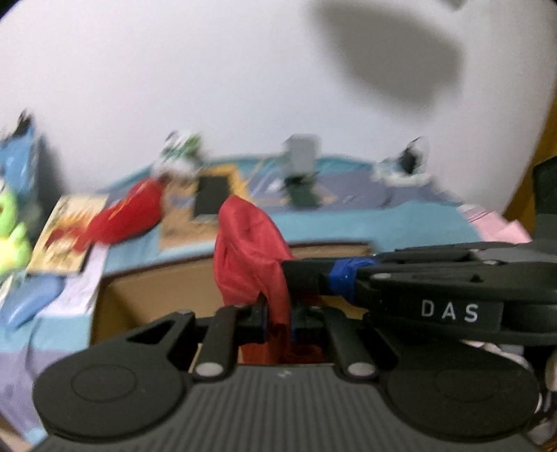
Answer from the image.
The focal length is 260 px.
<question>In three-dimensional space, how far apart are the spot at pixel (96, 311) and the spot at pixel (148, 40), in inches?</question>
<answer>18.7 inches</answer>
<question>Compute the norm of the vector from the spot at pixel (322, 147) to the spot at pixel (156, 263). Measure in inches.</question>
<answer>20.0 inches</answer>
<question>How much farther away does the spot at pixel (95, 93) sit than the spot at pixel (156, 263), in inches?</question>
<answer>5.4 inches</answer>
